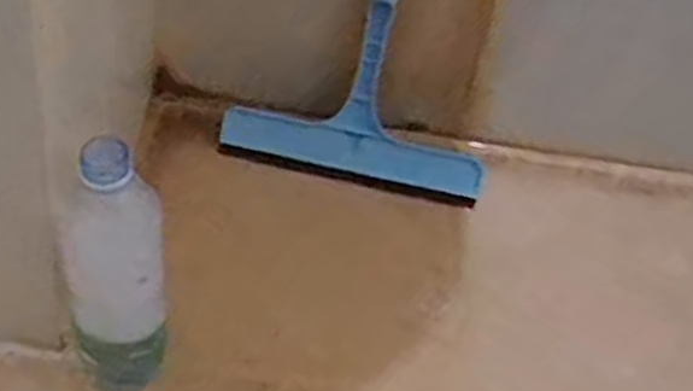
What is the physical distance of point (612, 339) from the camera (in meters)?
0.848

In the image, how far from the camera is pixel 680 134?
92.8cm

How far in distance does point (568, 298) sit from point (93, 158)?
47.9cm

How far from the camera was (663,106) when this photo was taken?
0.884 m

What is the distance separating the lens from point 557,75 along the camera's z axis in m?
0.856

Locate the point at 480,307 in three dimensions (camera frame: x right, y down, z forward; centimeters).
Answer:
(11.4, 9.5, 83.7)

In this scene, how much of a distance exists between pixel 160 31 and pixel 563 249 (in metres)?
0.449

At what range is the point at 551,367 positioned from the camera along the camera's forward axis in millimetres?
810

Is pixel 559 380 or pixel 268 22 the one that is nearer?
pixel 559 380

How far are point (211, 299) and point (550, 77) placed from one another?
0.358 metres

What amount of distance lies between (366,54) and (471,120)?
14.0cm

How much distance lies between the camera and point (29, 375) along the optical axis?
709 millimetres

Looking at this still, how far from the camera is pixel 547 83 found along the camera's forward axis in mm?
873

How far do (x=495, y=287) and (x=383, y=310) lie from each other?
0.110 m

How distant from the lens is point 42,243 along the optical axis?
0.629 metres

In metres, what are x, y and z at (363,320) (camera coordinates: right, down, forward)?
(0.013, 0.103, 0.798)

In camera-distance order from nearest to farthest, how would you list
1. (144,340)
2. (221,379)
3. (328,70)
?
1. (144,340)
2. (221,379)
3. (328,70)

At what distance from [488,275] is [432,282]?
5.7 centimetres

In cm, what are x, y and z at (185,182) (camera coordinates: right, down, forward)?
(-14.2, -1.1, 83.2)

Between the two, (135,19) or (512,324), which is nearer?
(512,324)

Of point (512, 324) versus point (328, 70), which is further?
point (328, 70)

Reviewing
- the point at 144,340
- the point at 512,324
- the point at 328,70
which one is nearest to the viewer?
the point at 144,340

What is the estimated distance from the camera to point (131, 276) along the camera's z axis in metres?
0.602
